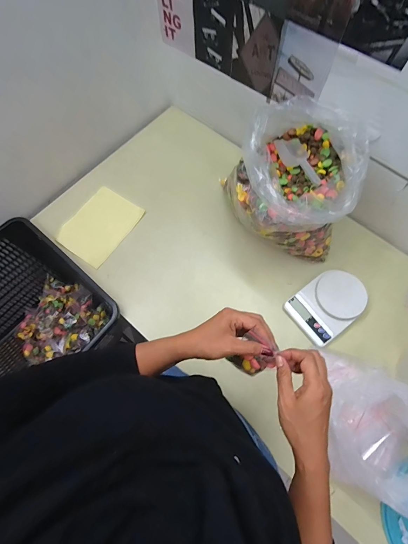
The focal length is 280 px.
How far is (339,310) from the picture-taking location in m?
0.649

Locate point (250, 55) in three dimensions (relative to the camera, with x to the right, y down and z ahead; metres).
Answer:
(0.103, -0.483, 0.619)

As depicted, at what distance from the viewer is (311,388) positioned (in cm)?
34.3

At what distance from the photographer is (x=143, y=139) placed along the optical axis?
913 millimetres

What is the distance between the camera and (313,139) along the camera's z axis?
62.8 centimetres

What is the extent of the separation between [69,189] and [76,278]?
332 mm

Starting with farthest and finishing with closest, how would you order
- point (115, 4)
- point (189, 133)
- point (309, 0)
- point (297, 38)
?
point (189, 133) → point (115, 4) → point (297, 38) → point (309, 0)

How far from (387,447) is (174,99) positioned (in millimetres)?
1097

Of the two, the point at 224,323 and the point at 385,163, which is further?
the point at 385,163

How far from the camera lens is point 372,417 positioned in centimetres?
56.8

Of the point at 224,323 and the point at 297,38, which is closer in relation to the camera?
the point at 224,323

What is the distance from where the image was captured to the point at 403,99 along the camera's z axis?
49.2 cm

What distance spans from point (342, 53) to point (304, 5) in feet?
0.344

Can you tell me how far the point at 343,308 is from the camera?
64.9 centimetres

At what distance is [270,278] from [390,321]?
0.973ft

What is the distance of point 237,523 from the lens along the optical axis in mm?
195

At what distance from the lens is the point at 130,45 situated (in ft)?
2.408

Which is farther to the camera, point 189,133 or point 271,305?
point 189,133

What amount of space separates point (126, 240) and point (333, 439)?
2.149ft

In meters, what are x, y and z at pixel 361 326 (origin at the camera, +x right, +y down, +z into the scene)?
(0.375, 0.129, 0.657)

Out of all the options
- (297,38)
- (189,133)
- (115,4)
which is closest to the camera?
(297,38)

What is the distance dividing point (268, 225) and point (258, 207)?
0.045 metres

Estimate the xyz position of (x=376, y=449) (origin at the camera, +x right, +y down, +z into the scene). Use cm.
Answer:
(34.3, 35.2, 54.8)
